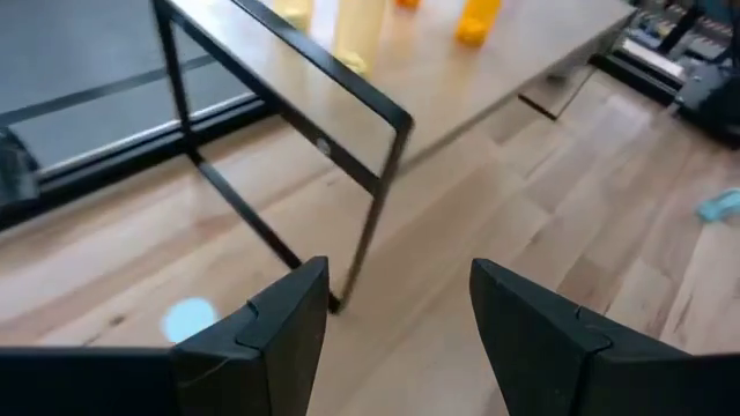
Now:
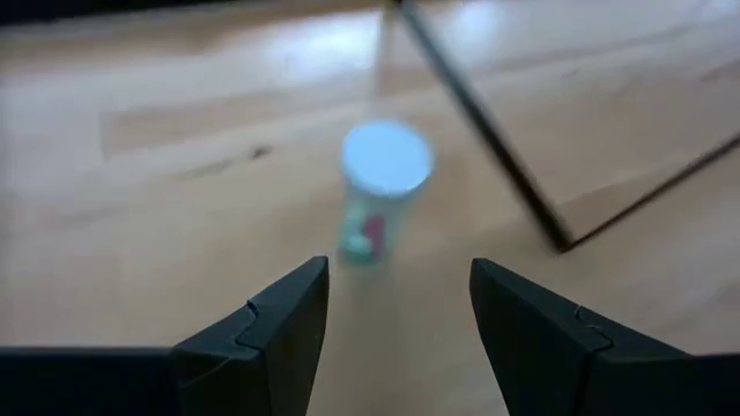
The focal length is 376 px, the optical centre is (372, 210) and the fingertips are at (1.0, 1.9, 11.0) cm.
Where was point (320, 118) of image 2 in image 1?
[160, 276]
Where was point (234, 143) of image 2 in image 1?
[95, 321]
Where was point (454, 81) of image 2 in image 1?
[249, 216]
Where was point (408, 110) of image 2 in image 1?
[222, 248]
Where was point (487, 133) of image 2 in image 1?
[280, 247]
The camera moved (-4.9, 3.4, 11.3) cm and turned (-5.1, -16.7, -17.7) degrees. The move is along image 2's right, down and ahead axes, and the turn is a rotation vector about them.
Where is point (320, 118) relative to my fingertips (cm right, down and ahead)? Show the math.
Same point in image 1: (160, 276)
Lens distortion: small
Without the rotation = (160, 276) rotated by (5.1, 16.7, 17.7) degrees = (283, 193)
Disparity in y = 193 - 118 = 75 px
Pixels from centre = 193 - 210 = -17 px
Depth = (focal length * move down - pixels from centre * move ahead) / disparity = (376 * 3.4 - (-17) * 11.3) / 75 = (1278.4 - (-192.1)) / 75 = 1470.5 / 75 = 19.6 cm
Right of the camera = (x - centre x) * depth / focal length = (320 - 372) * 19.6 / 376 = -2.7 cm
Down from the camera = (y - centre y) * depth / focal length = (118 - 210) * 19.6 / 376 = -4.8 cm
From the fingertips = (right, down, depth) - fingertips = (-2.7, -4.8, 19.6) - (1.0, 1.9, 11.0) = (-3.7, -6.7, 8.6) cm
If I closed now, would that point be between the fingertips? no
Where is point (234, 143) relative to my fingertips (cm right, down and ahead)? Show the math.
Same point in image 1: (95, 321)
Lens distortion: small
Without the rotation = (95, 321) rotated by (5.1, 16.7, 17.7) degrees = (227, 213)
Disparity in y = 213 - 143 = 70 px
Pixels from centre = 213 - 210 = 3 px
Depth = (focal length * move down - pixels from centre * move ahead) / disparity = (376 * 3.4 - 3 * 11.3) / 70 = (1278.4 - 33.9) / 70 = 1244.5 / 70 = 17.8 cm
Right of the camera = (x - centre x) * depth / focal length = (234 - 372) * 17.8 / 376 = -6.5 cm
Down from the camera = (y - centre y) * depth / focal length = (143 - 210) * 17.8 / 376 = -3.2 cm
From the fingertips = (right, down, depth) - fingertips = (-6.5, -3.2, 17.8) - (1.0, 1.9, 11.0) = (-7.5, -5.1, 6.8) cm
If I closed now, would that point be between the fingertips? no
